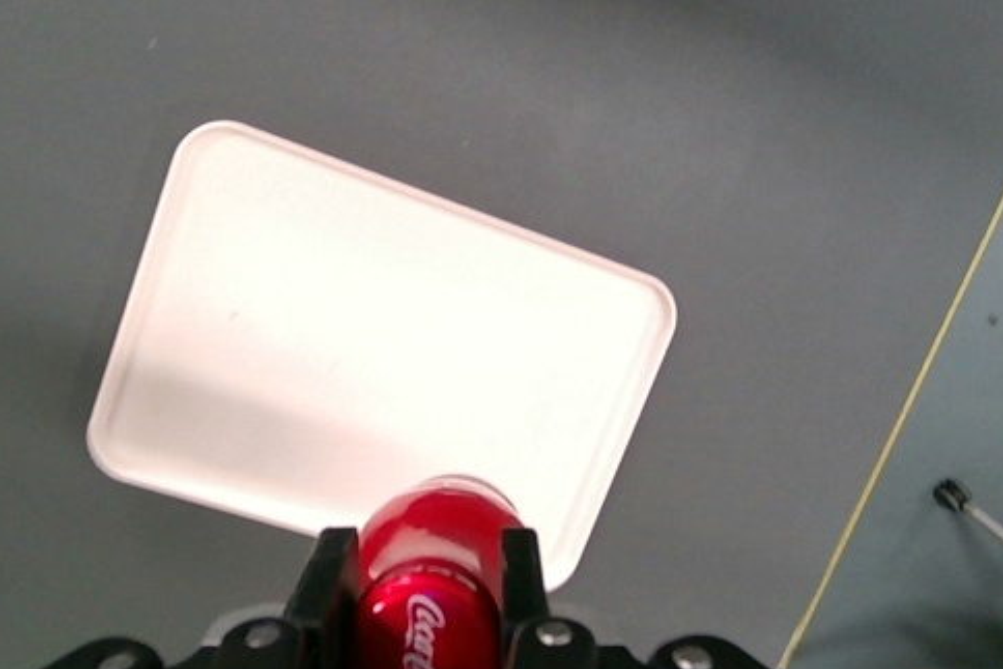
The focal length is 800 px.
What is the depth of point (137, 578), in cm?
58.4
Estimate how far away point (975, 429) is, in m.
1.612
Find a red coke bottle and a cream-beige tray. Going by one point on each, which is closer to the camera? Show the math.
Red coke bottle: at (423, 626), depth ≈ 13.3 cm
Cream-beige tray: at (376, 361), depth ≈ 58.3 cm
Depths: 13.3 < 58.3
Closer to the camera: red coke bottle
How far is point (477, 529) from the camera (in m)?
0.162
